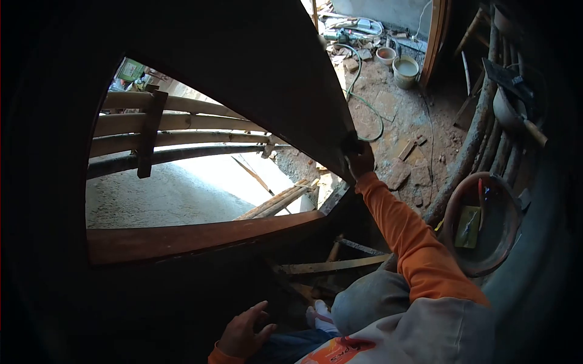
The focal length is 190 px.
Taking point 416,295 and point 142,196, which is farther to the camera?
point 142,196

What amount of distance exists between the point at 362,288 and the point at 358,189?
0.909ft

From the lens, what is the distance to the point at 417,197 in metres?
1.713

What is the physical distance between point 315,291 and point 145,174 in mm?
788

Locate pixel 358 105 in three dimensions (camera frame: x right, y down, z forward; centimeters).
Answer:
(78.8, -100.2, 203.1)

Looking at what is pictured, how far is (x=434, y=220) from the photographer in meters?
0.436

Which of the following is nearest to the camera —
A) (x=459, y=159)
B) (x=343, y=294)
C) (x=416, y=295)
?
(x=416, y=295)

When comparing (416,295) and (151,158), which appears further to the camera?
(151,158)

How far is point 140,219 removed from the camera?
0.698 meters

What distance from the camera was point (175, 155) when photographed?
57.6cm

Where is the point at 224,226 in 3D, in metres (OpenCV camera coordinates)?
(-0.230, 0.129, 0.578)

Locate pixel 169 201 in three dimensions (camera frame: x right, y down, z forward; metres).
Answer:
(-0.776, 0.089, 0.974)

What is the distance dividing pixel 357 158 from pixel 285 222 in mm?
543

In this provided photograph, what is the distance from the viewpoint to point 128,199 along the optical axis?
0.718 meters

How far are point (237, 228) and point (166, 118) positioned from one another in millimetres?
431

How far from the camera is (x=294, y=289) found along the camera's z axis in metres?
0.669

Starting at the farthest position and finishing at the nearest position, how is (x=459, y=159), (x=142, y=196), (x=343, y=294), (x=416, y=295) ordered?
1. (x=142, y=196)
2. (x=459, y=159)
3. (x=343, y=294)
4. (x=416, y=295)

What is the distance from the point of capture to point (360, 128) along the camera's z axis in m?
2.039

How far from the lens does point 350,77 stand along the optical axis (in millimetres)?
2126

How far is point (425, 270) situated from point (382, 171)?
1887 millimetres

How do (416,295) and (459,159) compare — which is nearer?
(416,295)

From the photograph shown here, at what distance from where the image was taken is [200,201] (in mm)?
1248

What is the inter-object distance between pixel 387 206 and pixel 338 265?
22.13 inches
